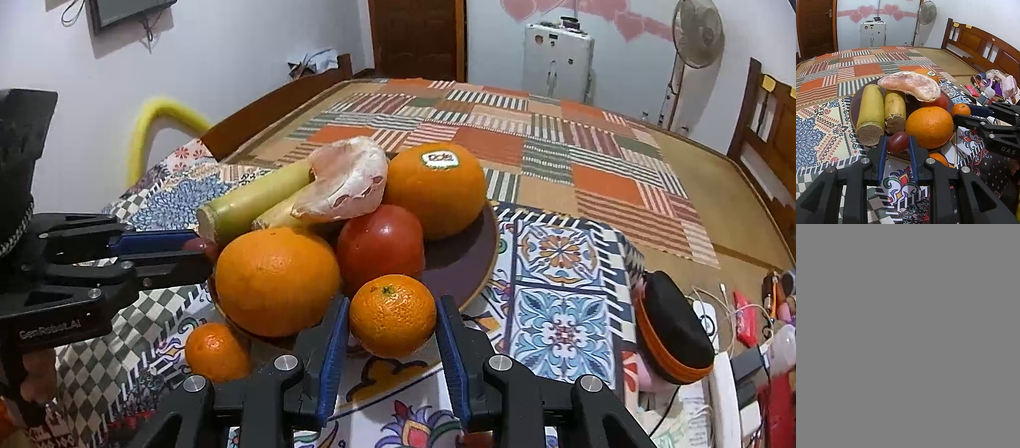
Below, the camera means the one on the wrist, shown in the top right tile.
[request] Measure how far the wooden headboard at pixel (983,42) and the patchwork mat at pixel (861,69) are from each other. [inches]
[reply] 51.5 inches.
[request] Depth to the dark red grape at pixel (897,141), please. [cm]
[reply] 11.5 centimeters.
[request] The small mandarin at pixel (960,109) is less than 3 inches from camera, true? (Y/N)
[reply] N.
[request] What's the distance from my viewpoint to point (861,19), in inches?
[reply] 51.8 inches.
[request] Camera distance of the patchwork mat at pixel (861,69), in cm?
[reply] 68.8 centimeters.
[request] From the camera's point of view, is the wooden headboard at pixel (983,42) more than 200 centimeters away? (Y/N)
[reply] N.
